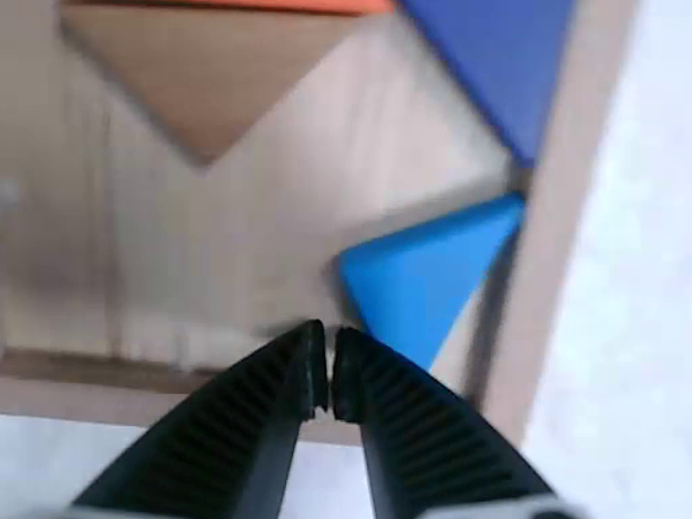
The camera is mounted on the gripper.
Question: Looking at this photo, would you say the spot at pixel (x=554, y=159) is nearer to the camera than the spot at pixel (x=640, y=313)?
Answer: yep

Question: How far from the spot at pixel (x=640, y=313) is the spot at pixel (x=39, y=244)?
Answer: 12.7 centimetres

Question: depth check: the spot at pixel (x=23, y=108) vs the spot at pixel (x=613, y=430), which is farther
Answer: the spot at pixel (x=613, y=430)

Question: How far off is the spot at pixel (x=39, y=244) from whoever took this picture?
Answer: 12.7 centimetres

